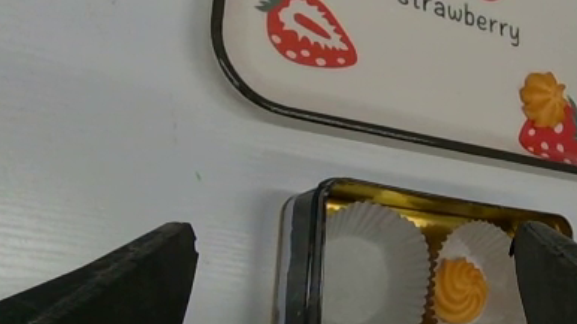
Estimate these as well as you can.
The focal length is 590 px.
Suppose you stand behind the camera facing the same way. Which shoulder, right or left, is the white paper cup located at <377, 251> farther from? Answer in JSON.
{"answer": "left"}
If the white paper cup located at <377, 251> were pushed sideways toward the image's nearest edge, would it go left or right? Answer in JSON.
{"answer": "right"}
